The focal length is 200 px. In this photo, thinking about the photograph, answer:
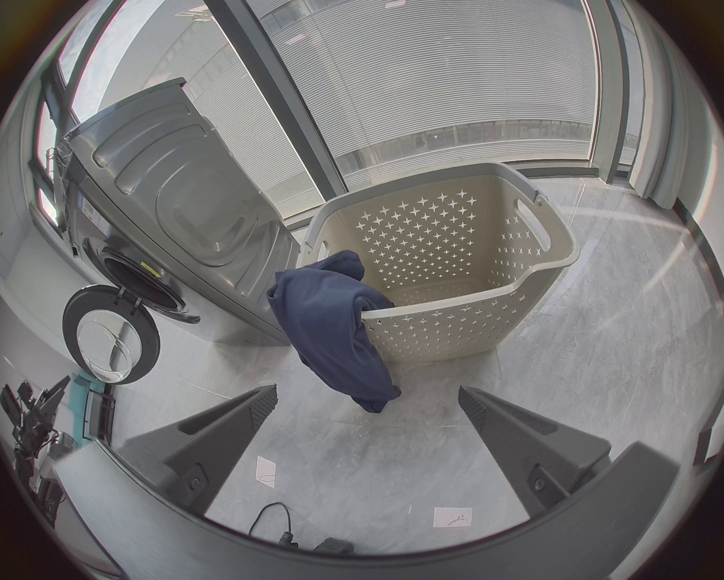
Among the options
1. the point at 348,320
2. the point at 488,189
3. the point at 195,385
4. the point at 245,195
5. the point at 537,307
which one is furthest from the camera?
the point at 195,385

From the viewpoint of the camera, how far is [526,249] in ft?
0.885

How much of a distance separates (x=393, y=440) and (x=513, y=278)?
0.449m

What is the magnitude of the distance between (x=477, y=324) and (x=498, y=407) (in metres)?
0.230

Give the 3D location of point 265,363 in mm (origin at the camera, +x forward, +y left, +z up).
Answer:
(649, 357, -274)

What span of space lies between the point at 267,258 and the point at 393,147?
73.7 centimetres

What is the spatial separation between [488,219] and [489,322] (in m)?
0.229

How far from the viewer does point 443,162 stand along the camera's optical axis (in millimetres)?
813

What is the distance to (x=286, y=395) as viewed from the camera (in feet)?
1.809

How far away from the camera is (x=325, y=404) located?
499 millimetres

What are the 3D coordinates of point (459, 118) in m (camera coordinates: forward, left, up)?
(0.623, -0.419, 0.740)

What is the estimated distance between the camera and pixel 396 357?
43.4cm

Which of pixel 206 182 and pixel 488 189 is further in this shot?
pixel 206 182

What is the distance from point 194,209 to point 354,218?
14.98 inches

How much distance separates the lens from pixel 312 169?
0.729m

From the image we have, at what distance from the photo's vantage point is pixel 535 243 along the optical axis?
0.786ft

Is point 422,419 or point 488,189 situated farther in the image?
point 422,419

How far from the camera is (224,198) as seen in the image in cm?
42.7

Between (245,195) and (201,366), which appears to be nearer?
(245,195)

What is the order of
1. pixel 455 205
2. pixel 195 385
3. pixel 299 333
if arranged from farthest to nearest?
pixel 195 385 → pixel 455 205 → pixel 299 333

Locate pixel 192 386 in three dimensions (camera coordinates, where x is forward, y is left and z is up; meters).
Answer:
(0.723, 0.858, -0.489)

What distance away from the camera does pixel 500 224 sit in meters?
0.336

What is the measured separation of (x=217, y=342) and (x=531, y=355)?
4.032 feet
